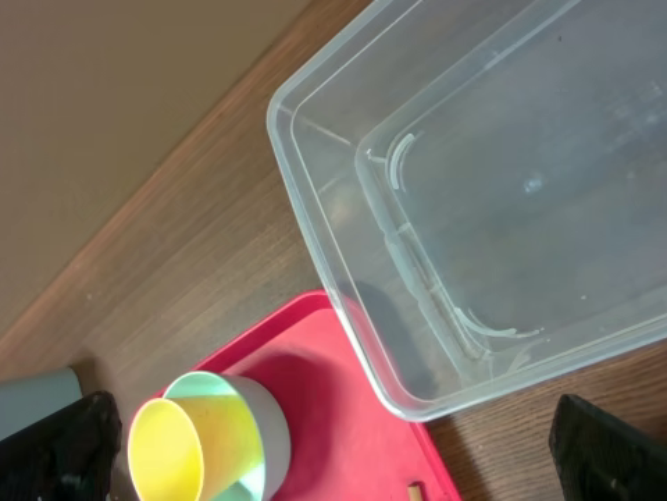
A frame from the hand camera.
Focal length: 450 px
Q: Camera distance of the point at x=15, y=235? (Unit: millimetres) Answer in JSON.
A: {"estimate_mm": 462}
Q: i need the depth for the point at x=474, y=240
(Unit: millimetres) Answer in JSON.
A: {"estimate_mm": 283}
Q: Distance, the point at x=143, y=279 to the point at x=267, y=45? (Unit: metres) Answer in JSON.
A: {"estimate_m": 0.259}
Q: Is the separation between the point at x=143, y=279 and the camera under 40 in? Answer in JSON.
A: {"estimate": true}
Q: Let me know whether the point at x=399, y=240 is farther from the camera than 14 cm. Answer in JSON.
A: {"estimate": true}
